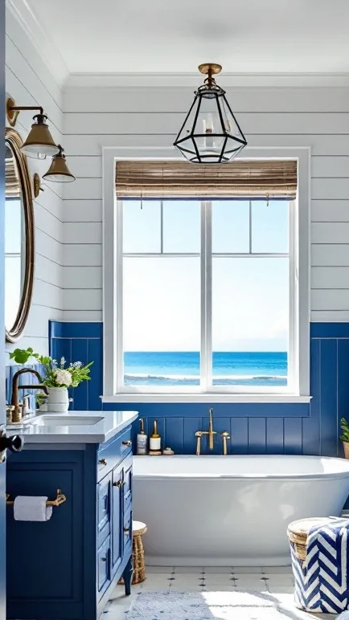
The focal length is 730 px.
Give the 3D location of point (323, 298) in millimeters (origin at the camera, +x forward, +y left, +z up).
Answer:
(4904, -1007, 79)

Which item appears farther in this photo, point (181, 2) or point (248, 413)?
point (248, 413)

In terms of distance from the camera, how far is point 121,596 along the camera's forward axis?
371cm

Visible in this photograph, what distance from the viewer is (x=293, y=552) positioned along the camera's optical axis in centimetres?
360

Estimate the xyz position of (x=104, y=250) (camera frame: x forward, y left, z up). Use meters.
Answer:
(4.96, 0.47, 0.40)

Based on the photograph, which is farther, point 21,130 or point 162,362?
point 162,362

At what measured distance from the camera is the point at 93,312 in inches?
195

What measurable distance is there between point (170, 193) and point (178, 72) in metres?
0.77

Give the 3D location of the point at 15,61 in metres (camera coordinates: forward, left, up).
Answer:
(3.84, 0.81, 1.28)

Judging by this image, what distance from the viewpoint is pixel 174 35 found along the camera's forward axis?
4.28 metres

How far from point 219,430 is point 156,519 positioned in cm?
92

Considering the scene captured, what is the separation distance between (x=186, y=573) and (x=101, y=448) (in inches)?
61.4

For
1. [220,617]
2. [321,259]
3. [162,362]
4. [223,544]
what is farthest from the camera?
[162,362]

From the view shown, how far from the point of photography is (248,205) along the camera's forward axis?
16.6ft

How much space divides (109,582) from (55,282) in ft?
7.26

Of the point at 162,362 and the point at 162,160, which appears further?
the point at 162,362

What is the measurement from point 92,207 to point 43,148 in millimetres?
1490

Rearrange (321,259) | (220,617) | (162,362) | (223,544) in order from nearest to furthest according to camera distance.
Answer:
(220,617) → (223,544) → (321,259) → (162,362)

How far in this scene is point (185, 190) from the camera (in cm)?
501

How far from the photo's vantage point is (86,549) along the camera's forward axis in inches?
109

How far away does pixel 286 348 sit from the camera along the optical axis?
5.19 metres

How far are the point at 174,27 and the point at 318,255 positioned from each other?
1.72m

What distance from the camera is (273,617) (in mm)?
3386
